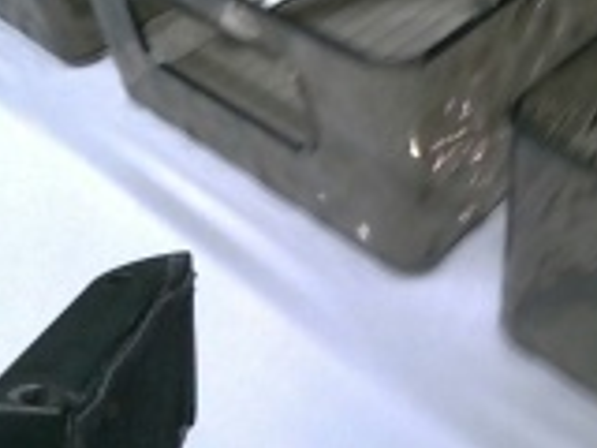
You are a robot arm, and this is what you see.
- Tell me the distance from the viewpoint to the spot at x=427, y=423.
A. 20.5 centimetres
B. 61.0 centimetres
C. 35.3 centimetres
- A. 20.5 centimetres
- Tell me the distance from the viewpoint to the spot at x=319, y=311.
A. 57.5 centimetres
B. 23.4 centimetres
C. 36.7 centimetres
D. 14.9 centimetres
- B. 23.4 centimetres
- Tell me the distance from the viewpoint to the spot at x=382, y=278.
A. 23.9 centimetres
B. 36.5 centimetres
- A. 23.9 centimetres
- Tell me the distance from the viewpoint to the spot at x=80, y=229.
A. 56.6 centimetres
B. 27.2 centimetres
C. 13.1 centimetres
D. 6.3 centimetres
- B. 27.2 centimetres
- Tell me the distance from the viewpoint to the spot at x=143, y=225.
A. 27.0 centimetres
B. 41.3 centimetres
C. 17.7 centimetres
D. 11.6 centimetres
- A. 27.0 centimetres
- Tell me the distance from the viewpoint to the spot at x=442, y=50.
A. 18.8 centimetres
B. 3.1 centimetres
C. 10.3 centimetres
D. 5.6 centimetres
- A. 18.8 centimetres
